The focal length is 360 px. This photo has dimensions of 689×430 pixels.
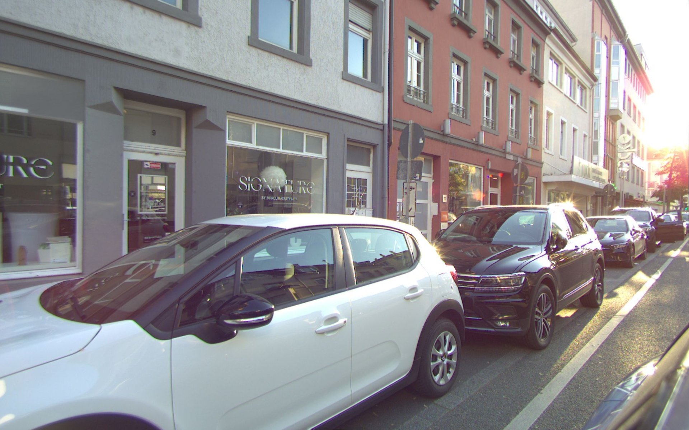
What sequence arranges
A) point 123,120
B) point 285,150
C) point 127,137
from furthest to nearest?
point 285,150
point 127,137
point 123,120

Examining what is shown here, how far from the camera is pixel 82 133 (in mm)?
4856

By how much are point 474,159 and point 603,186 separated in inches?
598

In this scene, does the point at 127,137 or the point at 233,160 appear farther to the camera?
the point at 233,160

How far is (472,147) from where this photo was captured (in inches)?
485

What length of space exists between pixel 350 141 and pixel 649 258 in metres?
10.8

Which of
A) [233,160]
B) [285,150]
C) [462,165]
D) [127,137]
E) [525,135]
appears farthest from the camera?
[525,135]

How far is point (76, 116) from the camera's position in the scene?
4803 millimetres

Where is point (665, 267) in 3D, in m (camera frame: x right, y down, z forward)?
(8.78, 1.48, 9.61)

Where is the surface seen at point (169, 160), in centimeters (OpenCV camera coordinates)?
(-293, -83, 612)

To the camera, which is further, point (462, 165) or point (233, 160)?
point (462, 165)

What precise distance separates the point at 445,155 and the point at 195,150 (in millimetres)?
7690

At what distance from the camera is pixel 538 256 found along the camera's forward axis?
155 inches

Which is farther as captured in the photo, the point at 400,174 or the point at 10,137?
the point at 10,137

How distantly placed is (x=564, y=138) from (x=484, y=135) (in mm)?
11064

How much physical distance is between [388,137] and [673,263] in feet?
30.1

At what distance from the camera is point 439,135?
10.8 m

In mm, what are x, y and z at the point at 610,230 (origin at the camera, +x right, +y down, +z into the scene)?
(8190, 569, 10782)

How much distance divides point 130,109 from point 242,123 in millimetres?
1853

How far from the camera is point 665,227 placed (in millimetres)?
14668

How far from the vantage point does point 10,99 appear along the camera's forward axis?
4.36m

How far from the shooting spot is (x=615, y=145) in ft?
94.5

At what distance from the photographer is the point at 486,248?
14.0 feet
